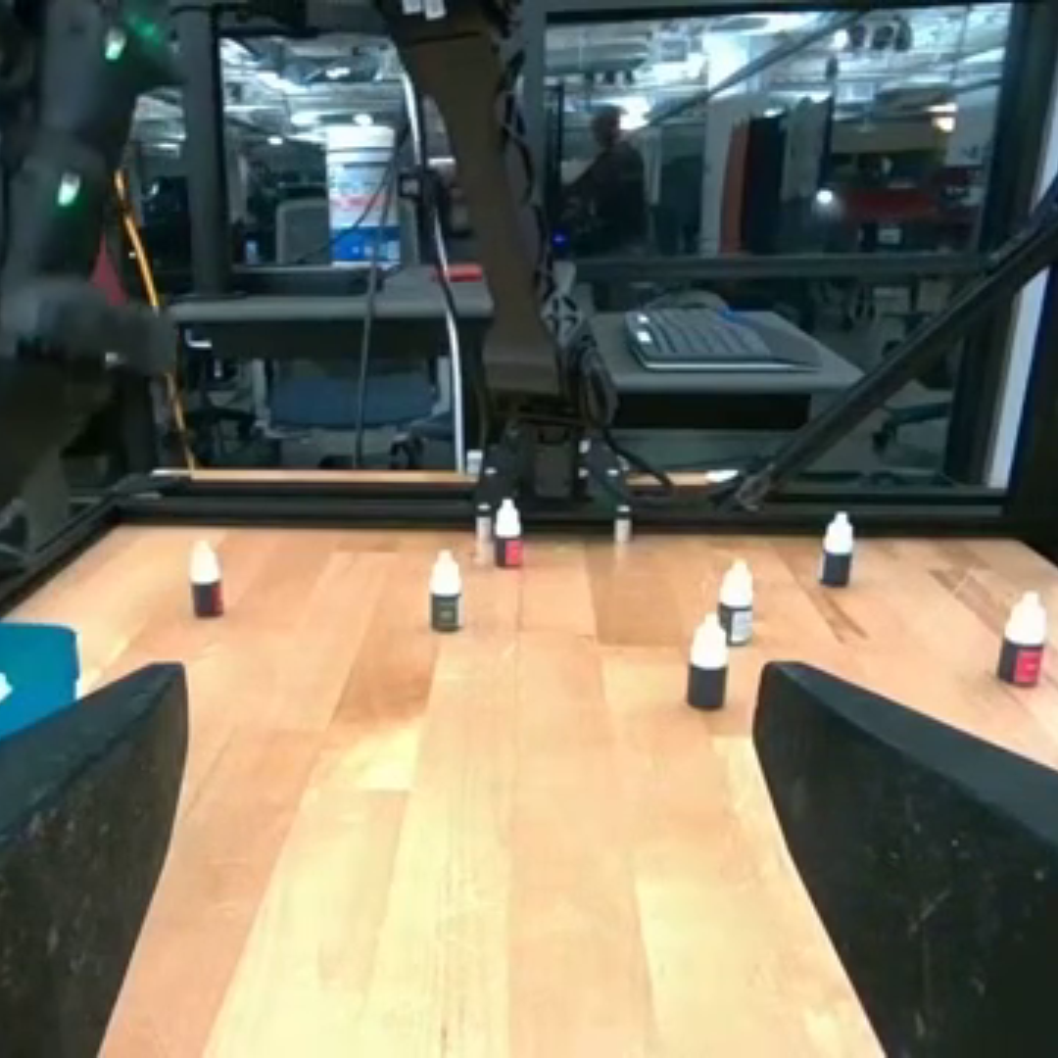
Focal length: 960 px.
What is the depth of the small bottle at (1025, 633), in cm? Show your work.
Physical size: about 4.9 cm
Endpoints: (1016, 682), (1034, 593)
Size in pixels = sqrt((1034 - 1016)^2 + (682 - 593)^2) = 91 px
Distance = focal length * physical size / size in pixels = 960 * 4.9 / 91 = 51.7 cm
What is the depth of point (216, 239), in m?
1.128
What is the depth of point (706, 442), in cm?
107.5
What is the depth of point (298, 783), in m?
0.433
